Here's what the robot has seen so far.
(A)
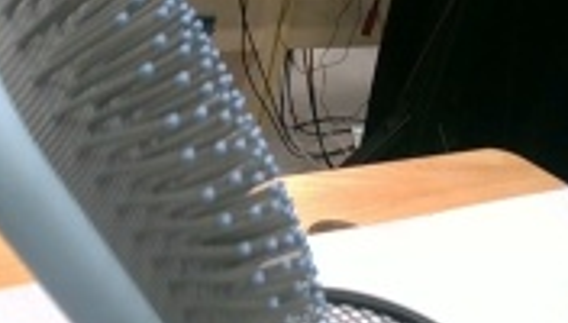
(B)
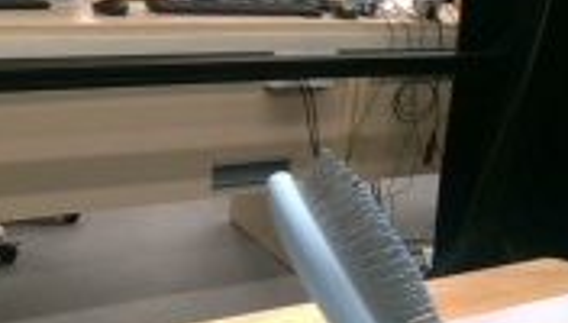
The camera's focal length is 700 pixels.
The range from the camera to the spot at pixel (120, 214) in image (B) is 2340 millimetres.
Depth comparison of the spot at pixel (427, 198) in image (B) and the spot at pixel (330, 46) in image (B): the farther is the spot at pixel (427, 198) in image (B).
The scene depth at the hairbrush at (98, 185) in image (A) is 103 millimetres.
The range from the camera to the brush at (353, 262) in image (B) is 281 millimetres.
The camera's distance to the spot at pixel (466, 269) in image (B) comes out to 1679 millimetres.
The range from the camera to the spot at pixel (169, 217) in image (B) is 2340 millimetres.
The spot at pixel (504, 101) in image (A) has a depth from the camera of 1566 millimetres.
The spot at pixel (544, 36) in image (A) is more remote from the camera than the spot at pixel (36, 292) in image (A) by 1196 millimetres.
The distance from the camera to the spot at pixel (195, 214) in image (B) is 2401 millimetres.
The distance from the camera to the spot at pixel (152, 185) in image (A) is 108 millimetres.
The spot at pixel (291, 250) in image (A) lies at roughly 127 millimetres from the camera.
